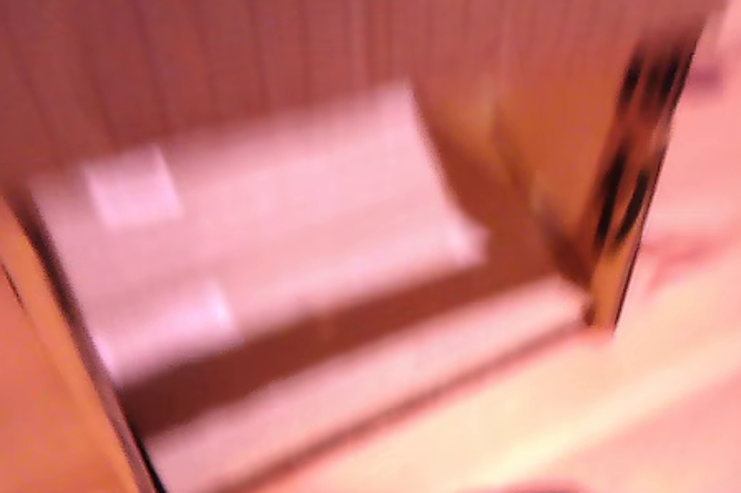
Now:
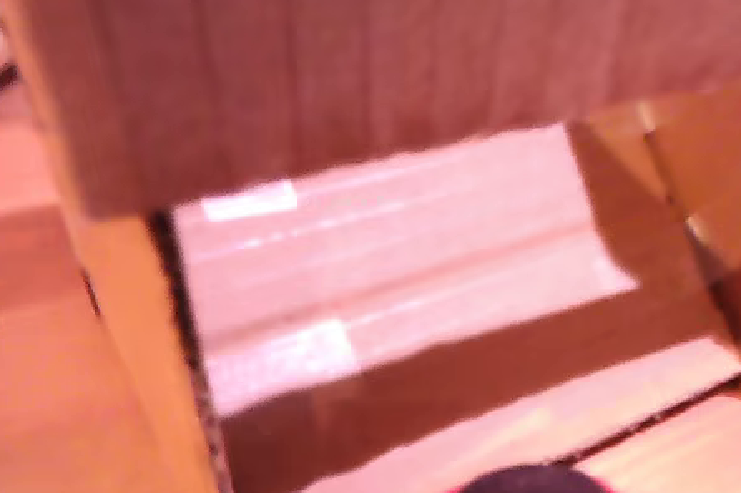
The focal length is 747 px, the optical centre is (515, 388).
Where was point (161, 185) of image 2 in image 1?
[16, 186]
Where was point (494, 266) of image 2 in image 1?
[357, 234]
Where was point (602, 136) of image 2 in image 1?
[451, 116]
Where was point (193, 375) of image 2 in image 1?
[69, 329]
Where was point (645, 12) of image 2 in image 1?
[385, 35]
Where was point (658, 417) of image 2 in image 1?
[514, 354]
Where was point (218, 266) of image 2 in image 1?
[110, 247]
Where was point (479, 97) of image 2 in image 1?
[259, 106]
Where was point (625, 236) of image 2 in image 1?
[476, 203]
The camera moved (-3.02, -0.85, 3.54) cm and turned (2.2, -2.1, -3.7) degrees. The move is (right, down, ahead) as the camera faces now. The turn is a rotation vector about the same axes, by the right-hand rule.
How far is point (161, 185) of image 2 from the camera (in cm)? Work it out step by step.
In image 1: (16, 186)
Lens distortion: small
With the camera's turn undone = (16, 186) rotated by (-2.2, 2.1, 3.7) degrees = (72, 191)
Disparity in x = 72 - 161 = -89 px
Pixels from centre = 72 - 515 = -443 px
Depth = (focal length × move right - pixels from centre × move ahead) / disparity = (747 × (-3.02) - (-443) × 3.54) / (-89) = (-2255.94 - (-1568.22)) / (-89) = -687.72 / (-89) = 7.7 cm
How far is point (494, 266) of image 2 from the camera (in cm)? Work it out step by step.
In image 1: (357, 234)
Lens distortion: small
With the camera's turn undone = (357, 234) rotated by (-2.2, 2.1, 3.7) degrees = (396, 256)
Disparity in x = 396 - 494 = -98 px
Pixels from centre = 396 - 515 = -119 px
Depth = (focal length × move right - pixels from centre × move ahead) / disparity = (747 × (-3.02) - (-119) × 3.54) / (-98) = (-2255.94 - (-421.26)) / (-98) = -1834.68 / (-98) = 18.7 cm
